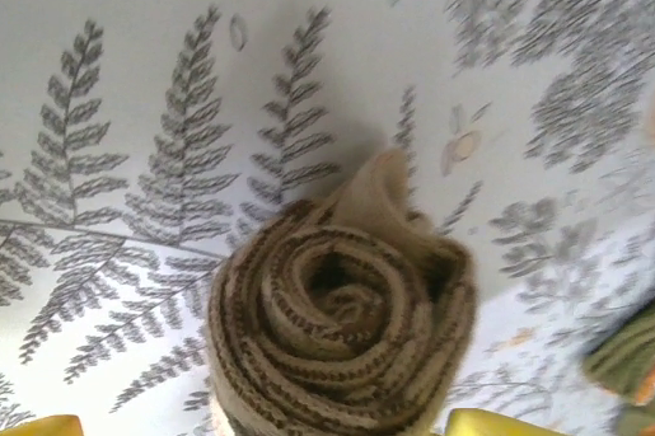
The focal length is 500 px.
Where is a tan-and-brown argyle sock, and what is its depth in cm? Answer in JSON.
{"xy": [338, 332], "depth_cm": 7.9}
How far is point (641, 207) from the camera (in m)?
0.18
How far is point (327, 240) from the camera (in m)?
0.09
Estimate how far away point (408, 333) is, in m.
0.08
